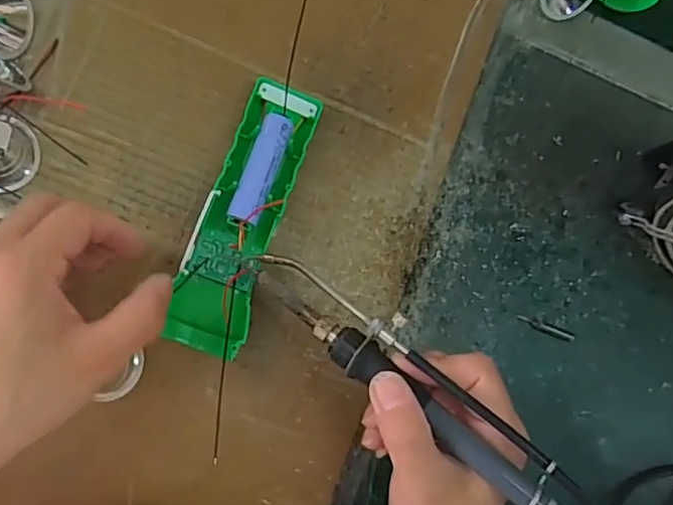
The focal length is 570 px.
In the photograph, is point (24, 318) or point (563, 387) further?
point (563, 387)

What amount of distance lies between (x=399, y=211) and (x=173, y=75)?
0.16 meters

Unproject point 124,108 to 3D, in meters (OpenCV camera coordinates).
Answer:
(-0.125, -0.085, 0.330)

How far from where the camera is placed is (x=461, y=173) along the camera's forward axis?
14.73 inches

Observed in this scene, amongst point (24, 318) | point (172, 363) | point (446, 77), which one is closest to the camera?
point (24, 318)

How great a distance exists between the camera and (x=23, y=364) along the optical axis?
0.21 m

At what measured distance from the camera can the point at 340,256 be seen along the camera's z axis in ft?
1.15

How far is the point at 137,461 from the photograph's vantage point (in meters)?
0.32

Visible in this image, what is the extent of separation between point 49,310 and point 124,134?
5.45 inches

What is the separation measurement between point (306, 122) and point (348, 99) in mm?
36

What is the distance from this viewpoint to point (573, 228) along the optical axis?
1.267 feet

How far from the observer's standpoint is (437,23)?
367 millimetres

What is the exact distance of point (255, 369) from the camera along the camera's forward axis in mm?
335

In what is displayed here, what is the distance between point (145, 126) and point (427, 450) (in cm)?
23.6

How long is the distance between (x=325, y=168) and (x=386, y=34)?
94mm

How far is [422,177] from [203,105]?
142 millimetres

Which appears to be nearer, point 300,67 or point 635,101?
point 300,67

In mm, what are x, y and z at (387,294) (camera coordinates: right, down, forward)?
(31, 26, 355)

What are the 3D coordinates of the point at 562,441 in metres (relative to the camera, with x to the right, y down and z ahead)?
(0.145, 0.121, 0.374)

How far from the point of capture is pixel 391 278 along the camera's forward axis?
1.172 ft

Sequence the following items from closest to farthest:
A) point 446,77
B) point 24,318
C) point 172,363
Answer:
point 24,318, point 172,363, point 446,77

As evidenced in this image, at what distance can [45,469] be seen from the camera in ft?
0.97

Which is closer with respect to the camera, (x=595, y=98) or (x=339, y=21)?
(x=339, y=21)
